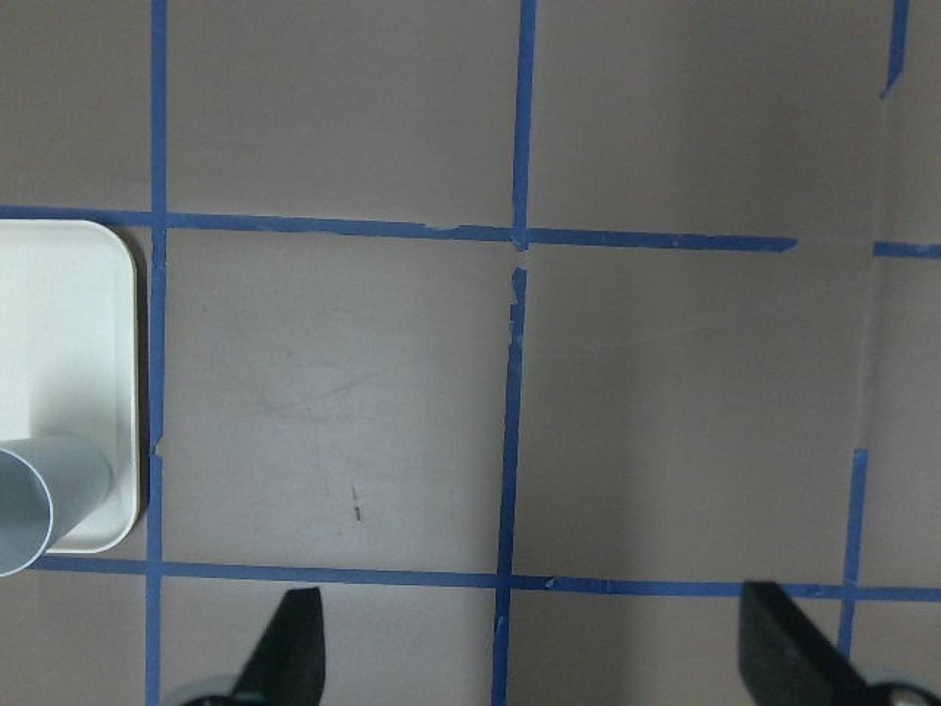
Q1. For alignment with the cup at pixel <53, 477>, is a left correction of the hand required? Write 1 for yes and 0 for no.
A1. 1

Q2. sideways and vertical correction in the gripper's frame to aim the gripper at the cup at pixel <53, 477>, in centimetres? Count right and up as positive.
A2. -25.8, -3.9

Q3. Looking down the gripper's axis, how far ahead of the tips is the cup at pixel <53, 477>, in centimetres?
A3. 22.9

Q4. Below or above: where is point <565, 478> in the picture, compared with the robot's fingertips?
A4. above

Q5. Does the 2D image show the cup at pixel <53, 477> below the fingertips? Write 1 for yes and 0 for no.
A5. 0

